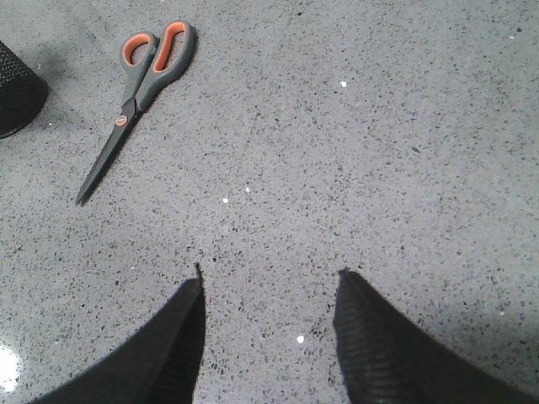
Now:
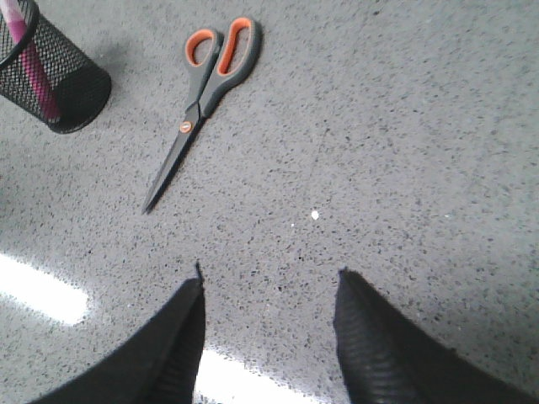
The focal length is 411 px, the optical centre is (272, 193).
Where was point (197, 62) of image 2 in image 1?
[134, 63]
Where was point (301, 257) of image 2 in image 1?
[234, 229]
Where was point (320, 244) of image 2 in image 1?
[252, 215]
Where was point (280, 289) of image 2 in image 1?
[214, 259]
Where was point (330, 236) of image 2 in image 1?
[262, 207]
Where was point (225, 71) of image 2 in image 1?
[161, 68]
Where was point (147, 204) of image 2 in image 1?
[81, 196]
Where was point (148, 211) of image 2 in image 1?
[82, 203]
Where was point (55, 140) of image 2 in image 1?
out of view
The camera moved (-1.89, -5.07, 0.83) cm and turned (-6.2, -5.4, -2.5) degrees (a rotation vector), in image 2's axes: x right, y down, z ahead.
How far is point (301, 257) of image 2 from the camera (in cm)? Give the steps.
Match in image 1: (234, 229)
Lens distortion: small
Corrected for the turn = (234, 229) rotated by (6.2, 5.4, 2.5) degrees = (272, 184)
Parallax in y = 184 - 257 = -73 px
Pixels from centre = 184 - 193 = -9 px
Depth = (focal length * move down - pixels from centre * move ahead) / parallax = (411 * (-5.07) - (-9) * 0.83) / (-73) = (-2083.77 - (-7.47)) / (-73) = -2076.3 / (-73) = 28.4 cm
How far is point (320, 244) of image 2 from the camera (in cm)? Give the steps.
Match in image 1: (252, 215)
Lens distortion: small
Corrected for the turn = (252, 215) rotated by (6.2, 5.4, 2.5) degrees = (291, 170)
Parallax in y = 170 - 244 = -74 px
Pixels from centre = 170 - 193 = -23 px
Depth = (focal length * move down - pixels from centre * move ahead) / parallax = (411 * (-5.07) - (-23) * 0.83) / (-74) = (-2083.77 - (-19.09)) / (-74) = -2064.68 / (-74) = 27.9 cm
